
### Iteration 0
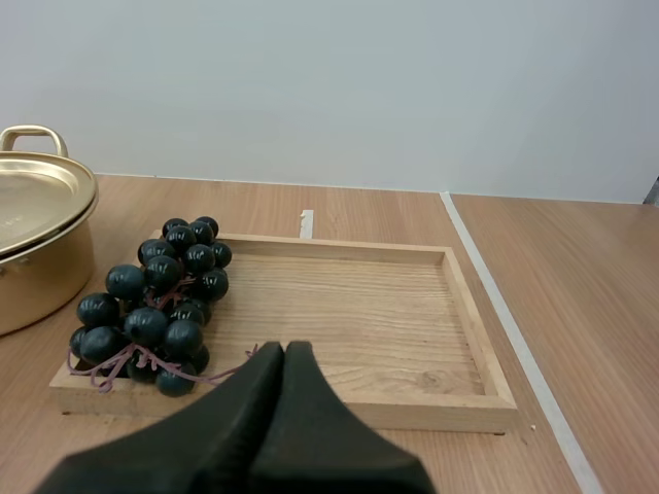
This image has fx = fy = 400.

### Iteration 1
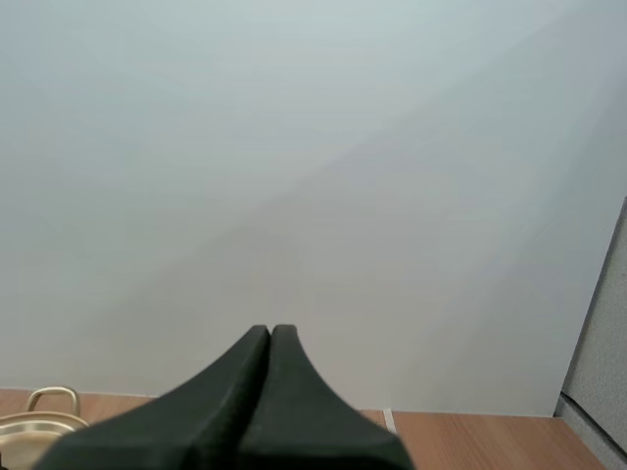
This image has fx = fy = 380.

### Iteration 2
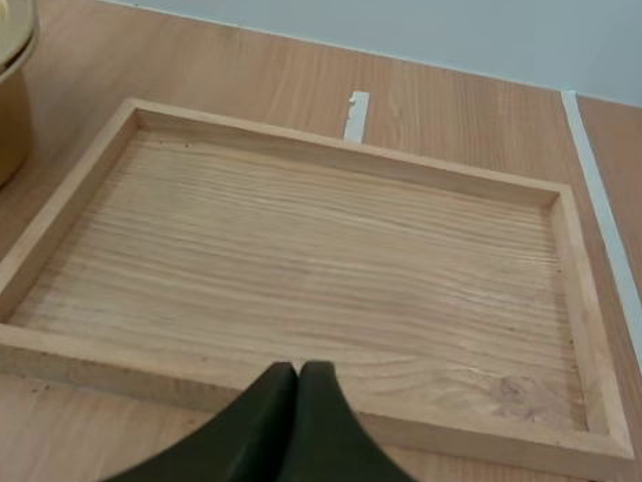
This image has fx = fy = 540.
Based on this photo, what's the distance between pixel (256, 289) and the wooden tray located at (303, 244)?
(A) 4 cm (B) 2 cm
(A)
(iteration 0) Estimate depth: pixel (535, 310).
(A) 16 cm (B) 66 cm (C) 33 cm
(C)
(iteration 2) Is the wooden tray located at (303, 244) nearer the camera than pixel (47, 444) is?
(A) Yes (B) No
(B)
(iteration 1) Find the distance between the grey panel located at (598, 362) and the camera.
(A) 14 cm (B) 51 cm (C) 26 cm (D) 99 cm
(B)
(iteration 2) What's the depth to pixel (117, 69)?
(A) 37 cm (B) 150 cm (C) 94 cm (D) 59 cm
(A)
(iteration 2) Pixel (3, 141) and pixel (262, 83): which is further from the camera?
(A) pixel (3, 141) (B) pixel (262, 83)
(B)
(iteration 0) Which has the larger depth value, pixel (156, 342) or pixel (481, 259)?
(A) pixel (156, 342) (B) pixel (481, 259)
(B)
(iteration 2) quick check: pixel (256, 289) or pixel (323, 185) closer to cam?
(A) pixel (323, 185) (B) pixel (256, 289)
(B)
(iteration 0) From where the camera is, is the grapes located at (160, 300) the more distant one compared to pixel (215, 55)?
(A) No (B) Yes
(A)
